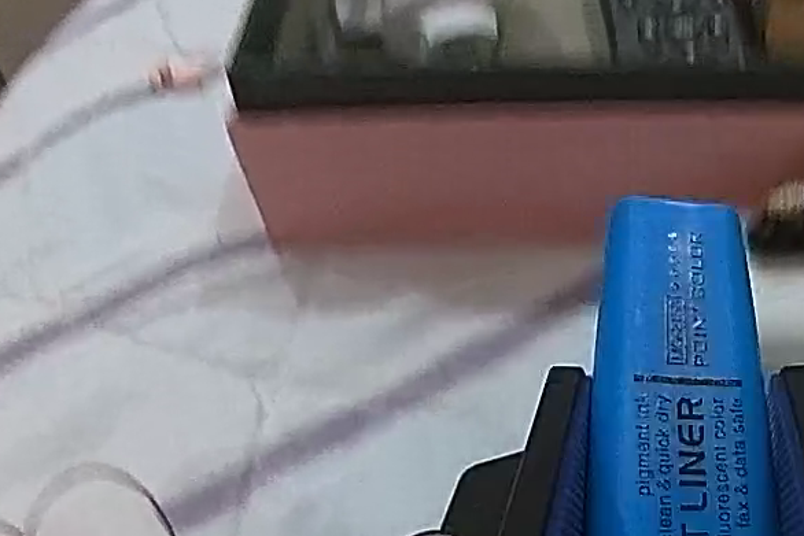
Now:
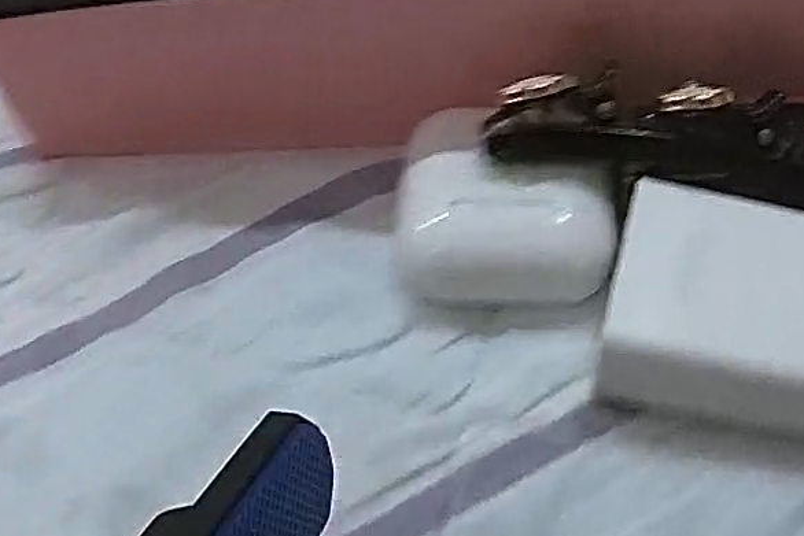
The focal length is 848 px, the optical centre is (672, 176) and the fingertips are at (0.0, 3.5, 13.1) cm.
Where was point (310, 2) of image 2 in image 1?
[571, 117]
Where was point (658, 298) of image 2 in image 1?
out of view
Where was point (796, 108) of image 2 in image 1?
out of view
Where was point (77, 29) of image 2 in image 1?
[344, 132]
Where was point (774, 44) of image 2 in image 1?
out of view
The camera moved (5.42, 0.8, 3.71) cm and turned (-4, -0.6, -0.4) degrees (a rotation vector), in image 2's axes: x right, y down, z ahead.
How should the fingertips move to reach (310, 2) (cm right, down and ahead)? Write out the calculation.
Match in image 1: (571, 117)
Lens distortion: too large to triangulate
Estimated depth ≈ 14.7 cm
Right of the camera ≈ -6.8 cm
Down from the camera ≈ -3.3 cm
From the fingertips = (right, down, depth) - fingertips = (-6.8, -3.3, 14.7) - (0.0, 3.5, 13.1) = (-6.8, -6.8, 1.6) cm
Is that point where the fingertips would close? no
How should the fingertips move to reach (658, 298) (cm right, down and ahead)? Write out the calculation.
Match in image 1: out of view, so can't triangulate
Estimated depth ≈ 14.4 cm
Right of the camera = (x - centre x) × depth / focal length = (658 - 672) × 14.4 / 848 = -0.2 cm
Down from the camera = (y - centre y) × depth / focal length = (298 - 176) × 14.4 / 848 = 2.1 cm
From the fingertips = (right, down, depth) - fingertips = (-0.2, 2.1, 14.4) - (0.0, 3.5, 13.1) = (-0.2, -1.4, 1.3) cm
Is that point where the fingertips would close? no
